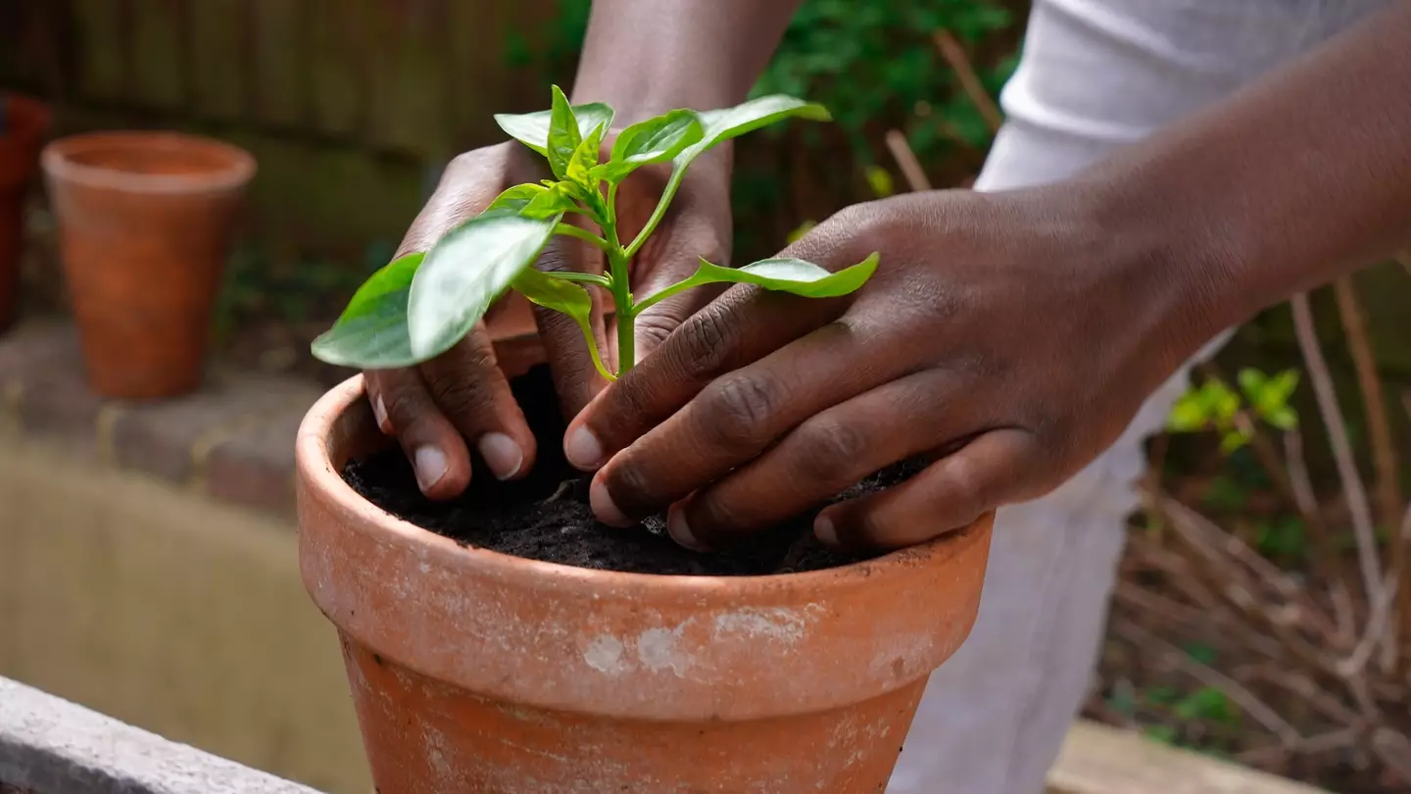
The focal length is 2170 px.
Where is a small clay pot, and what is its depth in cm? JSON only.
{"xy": [618, 655], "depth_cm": 55.9}
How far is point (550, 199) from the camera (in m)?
0.591
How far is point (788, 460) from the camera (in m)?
0.588
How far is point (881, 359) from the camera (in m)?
0.588
